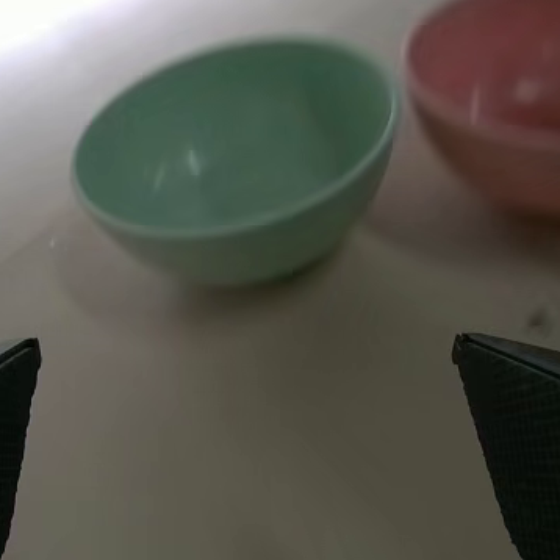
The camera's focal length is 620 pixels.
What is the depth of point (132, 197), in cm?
27.0
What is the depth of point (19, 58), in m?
0.51
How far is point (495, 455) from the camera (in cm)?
9.2
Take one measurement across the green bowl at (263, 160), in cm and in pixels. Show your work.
Physical span ≈ 11.8 cm
Endpoints: (78, 195), (392, 136)
Span in pixels = √((392 - 78)² + (195 - 136)²) = 319 px
